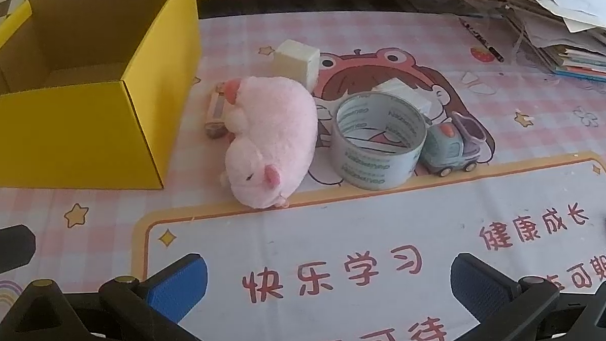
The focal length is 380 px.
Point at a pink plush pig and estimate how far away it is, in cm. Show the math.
Position in the image: (274, 139)
Edges: (270, 78), (272, 205)
Apparent size = √((272 − 270)² + (205 − 78)²) = 127 px
Actual size ≈ 9.9 cm
Distance = focal length × actual size / apparent size = 380 × 9.9 / 127 = 29.6 cm
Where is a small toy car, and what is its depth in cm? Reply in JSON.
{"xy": [457, 149], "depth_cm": 31.9}
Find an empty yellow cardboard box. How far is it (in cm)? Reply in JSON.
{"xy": [81, 134], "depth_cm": 24.6}
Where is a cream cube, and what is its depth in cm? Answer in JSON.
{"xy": [297, 63], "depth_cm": 36.3}
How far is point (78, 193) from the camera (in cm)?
29.4
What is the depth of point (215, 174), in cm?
32.2
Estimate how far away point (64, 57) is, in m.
0.402
